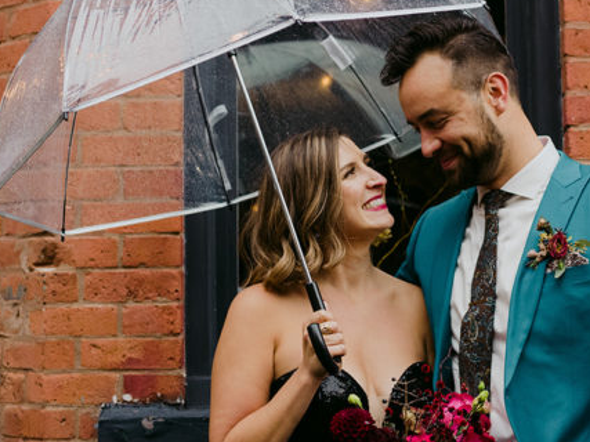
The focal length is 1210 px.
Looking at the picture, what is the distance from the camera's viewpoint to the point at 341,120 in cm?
338

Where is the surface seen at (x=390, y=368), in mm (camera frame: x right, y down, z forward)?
(235, 359, 2990)

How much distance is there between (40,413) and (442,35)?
192cm

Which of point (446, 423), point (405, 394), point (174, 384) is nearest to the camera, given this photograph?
point (446, 423)

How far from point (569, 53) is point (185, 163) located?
1.36 m

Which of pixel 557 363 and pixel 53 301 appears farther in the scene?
pixel 53 301

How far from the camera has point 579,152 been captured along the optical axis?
3842 millimetres

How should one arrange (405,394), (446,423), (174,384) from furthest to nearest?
(174,384), (405,394), (446,423)

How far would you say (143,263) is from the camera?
3943 mm

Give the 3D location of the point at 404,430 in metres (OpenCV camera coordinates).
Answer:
(0.24, 0.45, 2.62)

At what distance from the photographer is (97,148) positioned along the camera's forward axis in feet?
12.7

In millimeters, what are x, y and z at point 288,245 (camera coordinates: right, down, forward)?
(-16, 59, 3027)

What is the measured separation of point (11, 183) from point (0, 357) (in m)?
1.18

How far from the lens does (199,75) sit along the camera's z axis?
10.9 feet

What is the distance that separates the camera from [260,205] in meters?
3.11

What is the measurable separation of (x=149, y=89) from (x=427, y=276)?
1.28 metres

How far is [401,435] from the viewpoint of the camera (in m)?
2.63

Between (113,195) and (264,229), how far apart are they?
2.50 feet

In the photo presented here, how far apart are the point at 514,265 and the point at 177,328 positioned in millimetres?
1485

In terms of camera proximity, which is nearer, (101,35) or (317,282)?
(101,35)

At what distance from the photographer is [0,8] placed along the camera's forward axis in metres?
4.20

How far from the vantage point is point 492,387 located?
2.75 meters

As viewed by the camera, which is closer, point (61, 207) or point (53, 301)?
point (61, 207)
